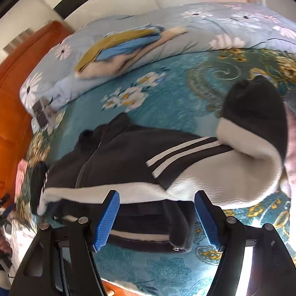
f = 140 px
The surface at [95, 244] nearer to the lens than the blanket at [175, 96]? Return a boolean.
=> true
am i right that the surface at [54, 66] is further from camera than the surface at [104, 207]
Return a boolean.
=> true
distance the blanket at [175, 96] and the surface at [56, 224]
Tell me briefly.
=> Close to 46.9 cm.
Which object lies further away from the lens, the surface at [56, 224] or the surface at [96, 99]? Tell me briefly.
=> My answer is the surface at [96, 99].
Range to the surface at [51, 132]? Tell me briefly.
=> It's about 55.2 cm away.
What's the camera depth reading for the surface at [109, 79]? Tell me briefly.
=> The depth is 45.9 cm.
